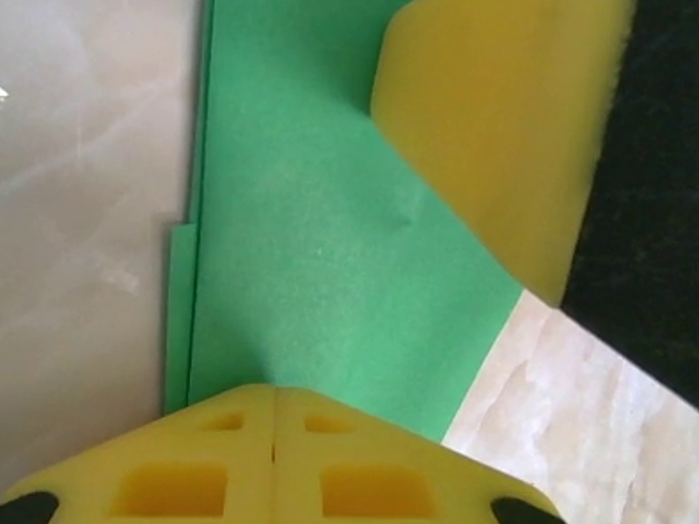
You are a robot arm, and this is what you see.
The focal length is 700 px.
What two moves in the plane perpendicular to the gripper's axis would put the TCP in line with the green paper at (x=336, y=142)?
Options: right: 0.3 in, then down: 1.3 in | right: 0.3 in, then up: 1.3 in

right: 0.3 in, then up: 1.3 in

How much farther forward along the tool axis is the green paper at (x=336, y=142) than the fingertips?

0.7 in

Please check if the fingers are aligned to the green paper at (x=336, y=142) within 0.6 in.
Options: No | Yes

No

